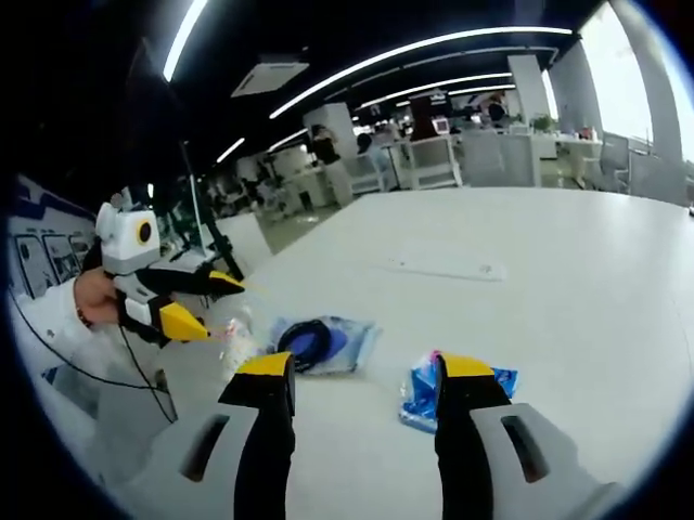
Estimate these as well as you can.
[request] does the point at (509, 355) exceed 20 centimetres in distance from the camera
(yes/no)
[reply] yes
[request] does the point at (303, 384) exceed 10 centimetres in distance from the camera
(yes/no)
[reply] yes
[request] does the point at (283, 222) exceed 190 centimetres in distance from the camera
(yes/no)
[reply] yes
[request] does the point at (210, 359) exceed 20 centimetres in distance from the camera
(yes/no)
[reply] yes
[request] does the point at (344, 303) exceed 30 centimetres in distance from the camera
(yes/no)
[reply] yes
